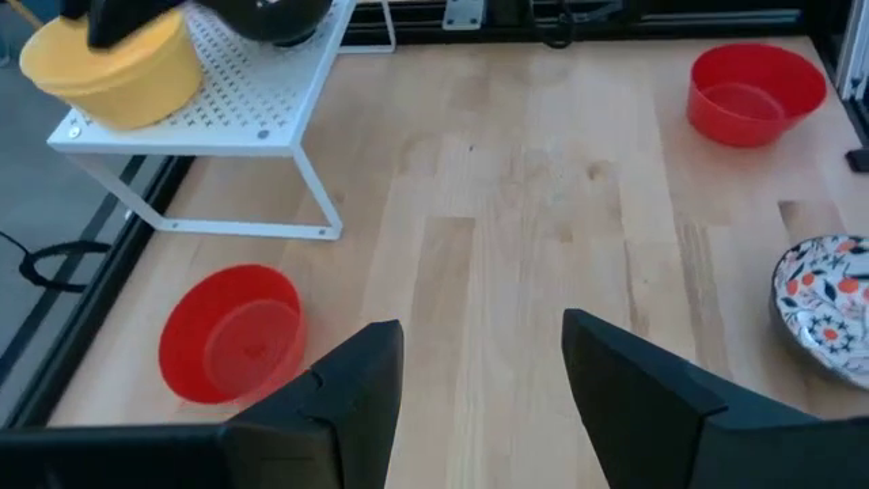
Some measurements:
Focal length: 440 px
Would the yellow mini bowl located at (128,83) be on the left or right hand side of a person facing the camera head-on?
Right
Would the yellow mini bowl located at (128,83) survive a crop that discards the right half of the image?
Yes
